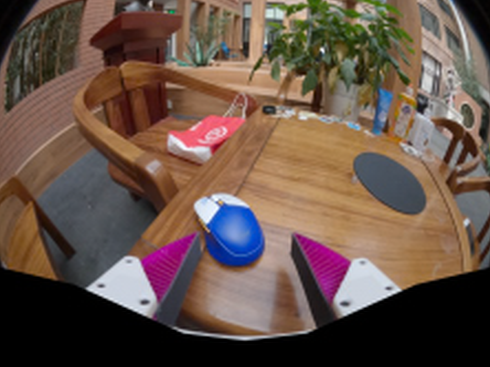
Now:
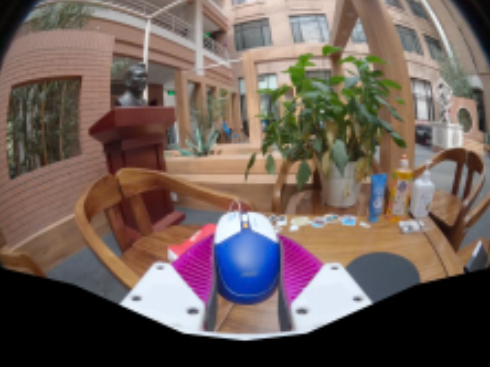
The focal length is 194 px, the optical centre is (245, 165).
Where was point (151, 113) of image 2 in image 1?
[157, 18]
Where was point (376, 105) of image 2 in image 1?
[387, 45]
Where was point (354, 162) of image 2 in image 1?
[358, 85]
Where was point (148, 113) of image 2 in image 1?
[155, 18]
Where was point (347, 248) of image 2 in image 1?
[355, 143]
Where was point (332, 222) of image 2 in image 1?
[338, 122]
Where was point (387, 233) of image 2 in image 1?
[389, 146]
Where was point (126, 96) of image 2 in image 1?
[133, 4]
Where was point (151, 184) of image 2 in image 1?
[153, 78]
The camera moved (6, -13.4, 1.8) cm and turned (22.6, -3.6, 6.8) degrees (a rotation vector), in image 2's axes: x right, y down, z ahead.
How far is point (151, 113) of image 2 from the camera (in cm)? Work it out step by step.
Match in image 1: (157, 18)
Lens distortion: too large to triangulate
Depth: about 132.9 cm
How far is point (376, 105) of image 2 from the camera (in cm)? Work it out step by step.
Match in image 1: (387, 45)
Lens distortion: too large to triangulate
Depth: about 84.7 cm
